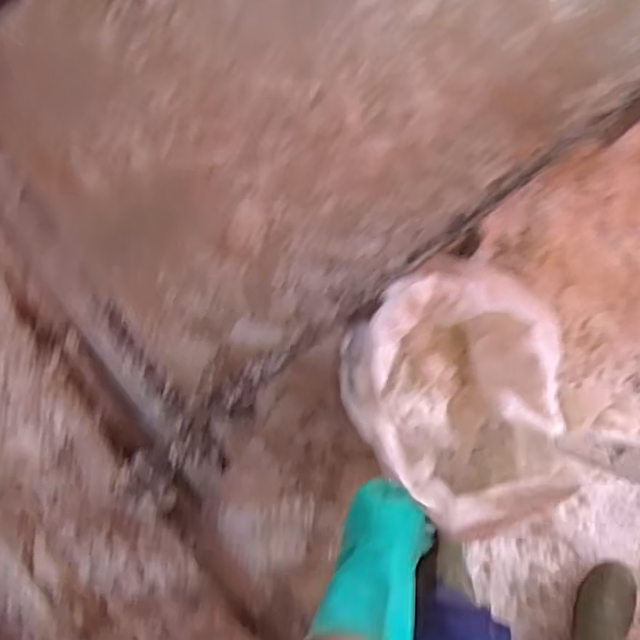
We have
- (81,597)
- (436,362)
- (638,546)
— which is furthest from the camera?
(638,546)

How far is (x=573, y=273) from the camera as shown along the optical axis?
113.3cm

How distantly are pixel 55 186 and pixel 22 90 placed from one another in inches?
7.27

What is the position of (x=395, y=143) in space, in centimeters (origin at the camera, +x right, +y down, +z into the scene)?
(13.8, -32.1, 113.1)

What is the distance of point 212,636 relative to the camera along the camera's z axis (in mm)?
1015

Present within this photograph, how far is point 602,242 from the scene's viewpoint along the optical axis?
1139 mm

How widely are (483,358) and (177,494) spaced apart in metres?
0.531

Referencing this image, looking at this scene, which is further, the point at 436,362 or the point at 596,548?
the point at 596,548

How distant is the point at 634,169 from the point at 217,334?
0.835m

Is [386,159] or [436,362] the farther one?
[386,159]

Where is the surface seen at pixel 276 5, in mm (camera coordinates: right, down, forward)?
(-82, -585, 1155)

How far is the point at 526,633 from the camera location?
3.622 feet

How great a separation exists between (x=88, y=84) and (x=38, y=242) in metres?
0.321

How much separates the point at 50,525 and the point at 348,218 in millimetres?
742

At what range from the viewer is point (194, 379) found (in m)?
1.168

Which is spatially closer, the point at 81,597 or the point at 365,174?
the point at 81,597

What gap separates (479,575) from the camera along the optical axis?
111.1cm

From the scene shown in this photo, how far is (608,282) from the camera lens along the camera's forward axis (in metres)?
1.152

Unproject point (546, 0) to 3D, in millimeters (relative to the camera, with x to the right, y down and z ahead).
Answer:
(409, -576, 1120)

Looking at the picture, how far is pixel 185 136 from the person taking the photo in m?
1.183

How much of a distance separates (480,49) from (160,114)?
608mm

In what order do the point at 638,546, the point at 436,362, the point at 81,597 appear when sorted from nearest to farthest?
1. the point at 436,362
2. the point at 81,597
3. the point at 638,546

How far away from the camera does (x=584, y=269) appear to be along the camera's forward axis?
1.144 m
